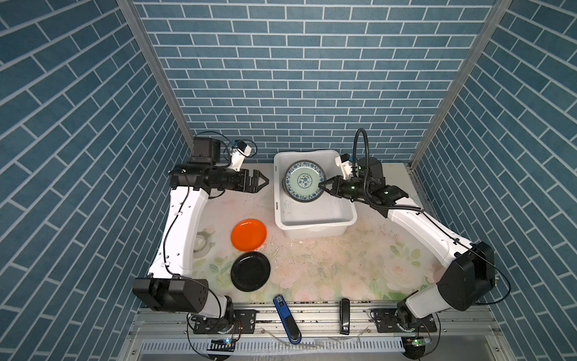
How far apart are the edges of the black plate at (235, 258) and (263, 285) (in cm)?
15.4
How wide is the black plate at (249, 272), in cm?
14.8
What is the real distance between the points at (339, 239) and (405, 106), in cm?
67.2
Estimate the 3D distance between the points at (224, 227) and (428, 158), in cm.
106.9
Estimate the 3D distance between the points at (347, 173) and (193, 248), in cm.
49.7
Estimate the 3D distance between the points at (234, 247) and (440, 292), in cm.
72.2
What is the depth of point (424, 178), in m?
1.180
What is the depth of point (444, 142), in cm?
101.1
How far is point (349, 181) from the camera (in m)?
0.699
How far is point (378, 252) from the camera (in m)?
0.913
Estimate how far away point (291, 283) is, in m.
0.835
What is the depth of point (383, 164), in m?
1.256
